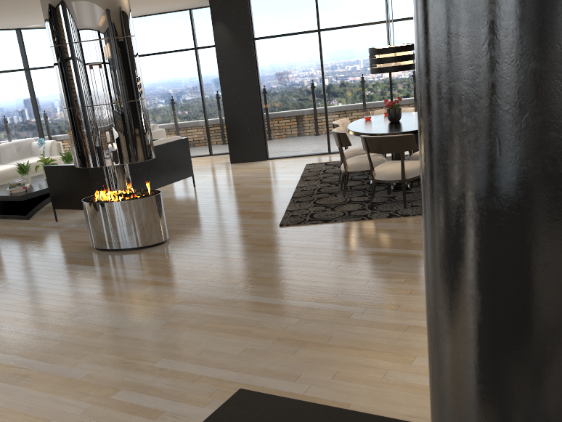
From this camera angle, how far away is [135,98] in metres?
6.31

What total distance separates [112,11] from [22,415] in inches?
156

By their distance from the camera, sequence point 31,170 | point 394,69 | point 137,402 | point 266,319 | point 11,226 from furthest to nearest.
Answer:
point 31,170 > point 11,226 > point 394,69 > point 266,319 > point 137,402

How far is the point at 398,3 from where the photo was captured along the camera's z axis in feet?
34.7

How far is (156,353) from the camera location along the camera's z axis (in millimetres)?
4085

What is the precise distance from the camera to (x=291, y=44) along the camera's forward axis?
10.9 m

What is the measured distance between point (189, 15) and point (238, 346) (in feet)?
30.9

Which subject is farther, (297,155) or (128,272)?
(297,155)

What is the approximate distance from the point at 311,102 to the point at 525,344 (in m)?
9.37

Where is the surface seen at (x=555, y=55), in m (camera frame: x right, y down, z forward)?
(0.75, -0.42, 1.83)

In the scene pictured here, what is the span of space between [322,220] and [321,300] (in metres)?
2.24

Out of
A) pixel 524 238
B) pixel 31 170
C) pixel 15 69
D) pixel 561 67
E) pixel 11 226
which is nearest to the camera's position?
pixel 561 67

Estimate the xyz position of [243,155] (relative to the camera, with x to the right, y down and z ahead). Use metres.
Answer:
(-0.66, -0.96, 11.39)

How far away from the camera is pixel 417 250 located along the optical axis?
5.56 metres

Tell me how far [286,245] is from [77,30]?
281 cm

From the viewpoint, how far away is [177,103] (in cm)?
1264

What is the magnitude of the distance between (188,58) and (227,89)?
1.73m

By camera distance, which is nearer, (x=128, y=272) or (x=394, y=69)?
(x=128, y=272)

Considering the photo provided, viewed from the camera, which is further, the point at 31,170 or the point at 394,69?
the point at 31,170

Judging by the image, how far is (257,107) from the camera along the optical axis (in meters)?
11.1

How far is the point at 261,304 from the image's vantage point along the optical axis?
186 inches

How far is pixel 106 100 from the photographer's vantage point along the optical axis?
20.4 ft

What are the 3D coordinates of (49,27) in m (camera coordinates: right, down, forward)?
(-2.23, -1.75, 6.23)
